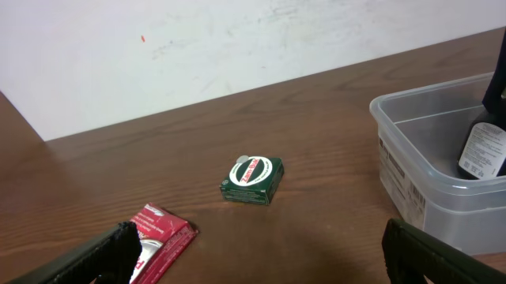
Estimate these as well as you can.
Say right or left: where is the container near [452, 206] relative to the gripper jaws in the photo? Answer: right
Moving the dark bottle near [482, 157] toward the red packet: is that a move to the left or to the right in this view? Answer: left
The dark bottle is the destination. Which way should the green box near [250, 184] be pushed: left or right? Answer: right
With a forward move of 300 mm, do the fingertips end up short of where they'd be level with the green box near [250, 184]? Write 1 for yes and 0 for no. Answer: 0
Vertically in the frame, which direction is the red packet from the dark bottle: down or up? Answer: down
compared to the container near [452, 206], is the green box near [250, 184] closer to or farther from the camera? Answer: farther
